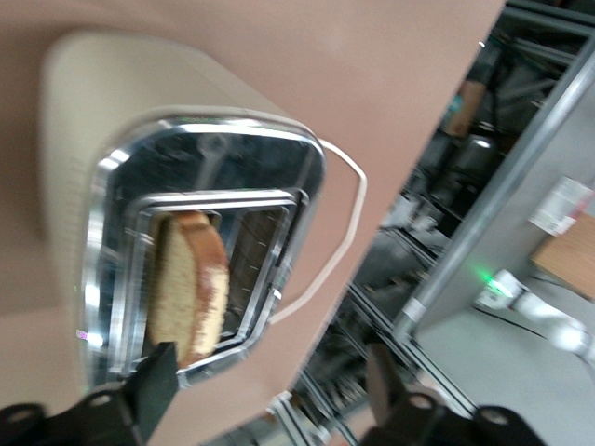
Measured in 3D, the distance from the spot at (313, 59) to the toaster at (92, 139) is 29.6 centimetres.
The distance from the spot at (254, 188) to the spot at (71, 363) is 41.8 centimetres.
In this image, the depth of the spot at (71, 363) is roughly 46.5 centimetres.
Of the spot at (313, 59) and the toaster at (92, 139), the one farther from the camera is the spot at (313, 59).
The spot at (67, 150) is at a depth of 21.0 centimetres.
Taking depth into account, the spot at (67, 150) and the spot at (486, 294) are 186.9 centimetres apart.
